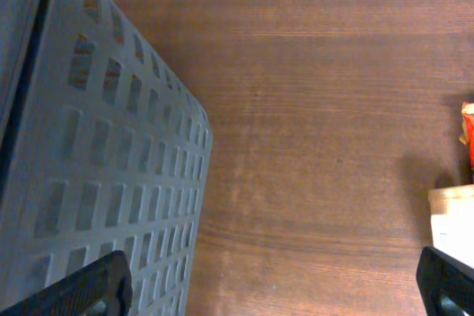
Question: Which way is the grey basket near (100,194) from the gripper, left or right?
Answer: left

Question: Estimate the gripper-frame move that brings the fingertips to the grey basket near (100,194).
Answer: left: 10.3 centimeters, down: 2.0 centimeters, forward: 7.4 centimeters

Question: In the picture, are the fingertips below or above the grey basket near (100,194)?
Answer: below

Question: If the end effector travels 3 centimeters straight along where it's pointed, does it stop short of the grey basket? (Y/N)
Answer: Y

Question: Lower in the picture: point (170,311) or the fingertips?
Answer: point (170,311)

